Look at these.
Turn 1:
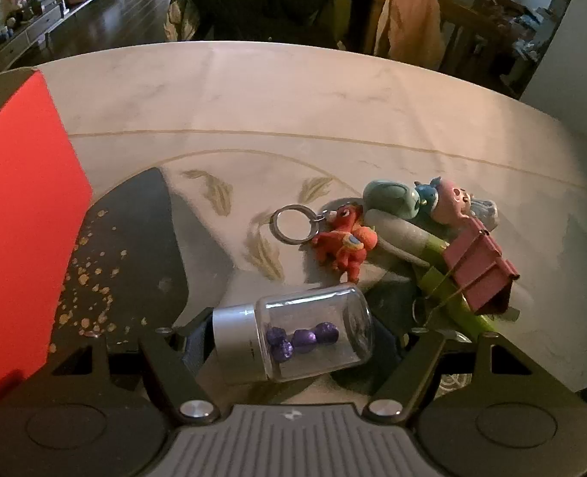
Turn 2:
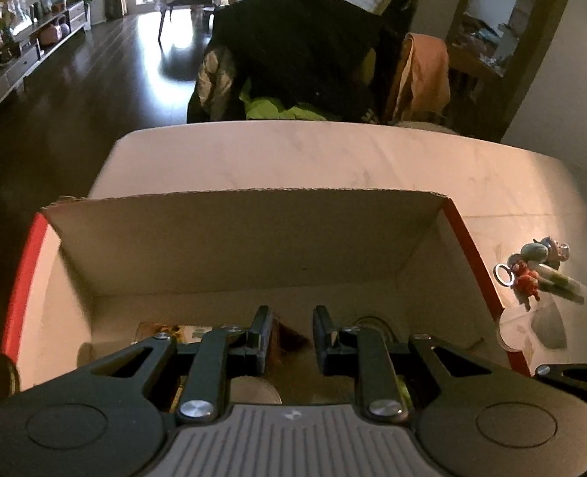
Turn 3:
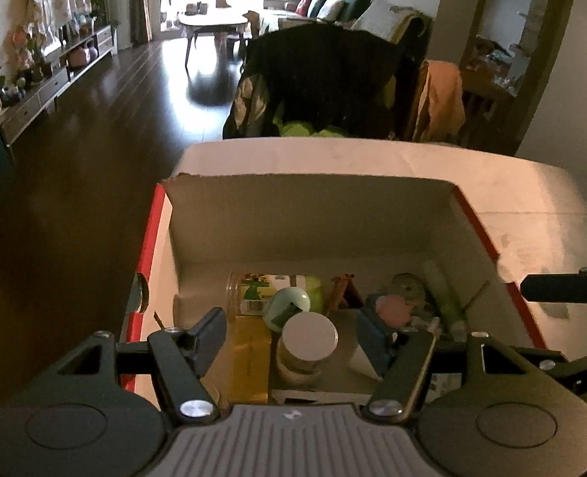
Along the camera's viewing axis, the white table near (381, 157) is 511 mm out.
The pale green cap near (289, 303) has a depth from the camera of 242 mm.
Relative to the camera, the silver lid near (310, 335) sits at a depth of 215 mm.
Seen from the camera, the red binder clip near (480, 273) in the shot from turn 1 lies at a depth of 153 mm.
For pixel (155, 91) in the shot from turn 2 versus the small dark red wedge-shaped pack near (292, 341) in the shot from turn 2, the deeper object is pixel (155, 91) in the shot from turn 2.
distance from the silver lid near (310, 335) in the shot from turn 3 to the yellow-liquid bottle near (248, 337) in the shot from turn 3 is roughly 58 mm
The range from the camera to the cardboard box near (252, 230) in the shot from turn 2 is 211 mm.
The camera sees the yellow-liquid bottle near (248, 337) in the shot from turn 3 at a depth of 246 mm.
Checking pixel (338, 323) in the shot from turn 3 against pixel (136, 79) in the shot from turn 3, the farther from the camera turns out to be pixel (136, 79) in the shot from turn 3.
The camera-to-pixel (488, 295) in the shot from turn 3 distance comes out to 243 mm.
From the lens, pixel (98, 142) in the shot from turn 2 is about 1561 mm away.
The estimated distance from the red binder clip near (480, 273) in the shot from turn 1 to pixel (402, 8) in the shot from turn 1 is 884 mm.
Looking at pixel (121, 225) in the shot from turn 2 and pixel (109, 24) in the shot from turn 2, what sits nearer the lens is pixel (121, 225) in the shot from turn 2.
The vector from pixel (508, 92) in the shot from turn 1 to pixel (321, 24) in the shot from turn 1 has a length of 2444 mm.
